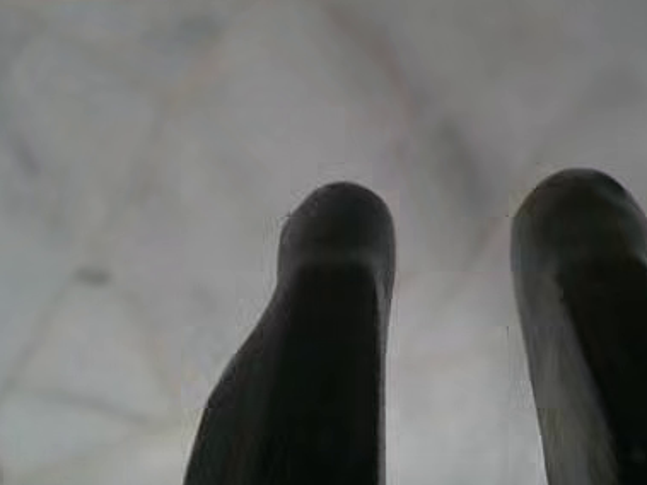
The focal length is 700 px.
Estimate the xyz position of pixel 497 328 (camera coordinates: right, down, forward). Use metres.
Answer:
(0.152, 0.075, 0.605)

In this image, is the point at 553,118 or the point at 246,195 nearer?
the point at 553,118

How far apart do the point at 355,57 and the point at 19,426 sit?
1.540ft

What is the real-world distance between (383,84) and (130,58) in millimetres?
225

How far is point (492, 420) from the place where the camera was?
61.9 cm

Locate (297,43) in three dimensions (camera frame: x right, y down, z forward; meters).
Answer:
(-0.022, -0.171, 0.599)

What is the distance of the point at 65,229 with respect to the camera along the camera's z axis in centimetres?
67.0

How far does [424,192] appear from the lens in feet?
1.96

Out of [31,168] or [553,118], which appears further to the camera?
[31,168]

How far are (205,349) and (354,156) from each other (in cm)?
22.3

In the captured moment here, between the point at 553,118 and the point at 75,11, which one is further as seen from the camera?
the point at 75,11

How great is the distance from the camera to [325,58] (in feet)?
1.96

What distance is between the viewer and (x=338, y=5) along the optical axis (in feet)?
1.93

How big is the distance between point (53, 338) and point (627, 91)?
22.07 inches

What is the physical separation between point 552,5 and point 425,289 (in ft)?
0.86

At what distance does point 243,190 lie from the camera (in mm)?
631

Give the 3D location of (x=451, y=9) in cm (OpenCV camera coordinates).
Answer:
(10.7, -19.6, 56.8)

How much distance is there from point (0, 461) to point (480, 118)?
0.56m

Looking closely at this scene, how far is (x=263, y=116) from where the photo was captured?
61.6cm

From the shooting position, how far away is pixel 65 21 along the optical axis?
2.091ft

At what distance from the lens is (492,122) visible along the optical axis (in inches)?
22.72
